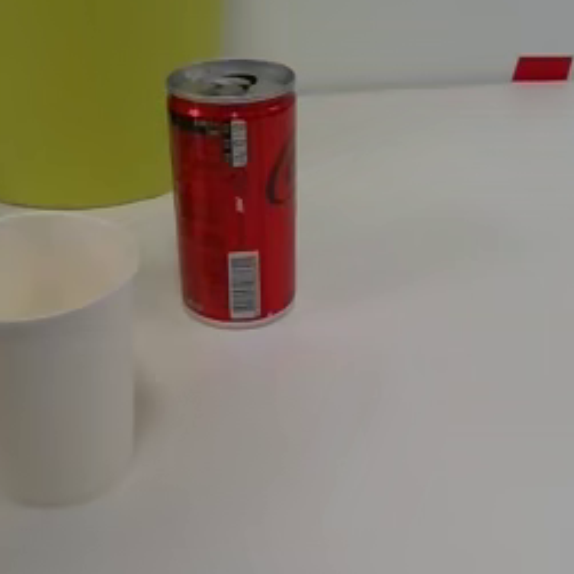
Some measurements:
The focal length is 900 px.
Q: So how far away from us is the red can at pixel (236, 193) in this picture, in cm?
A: approximately 35.7 cm
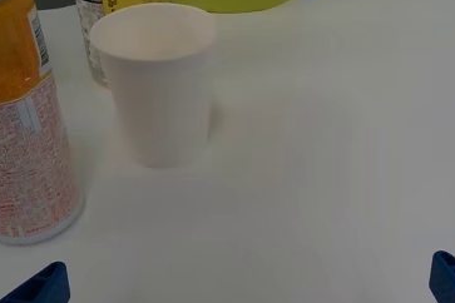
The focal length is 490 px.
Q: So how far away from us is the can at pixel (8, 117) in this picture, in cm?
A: approximately 20.5 cm
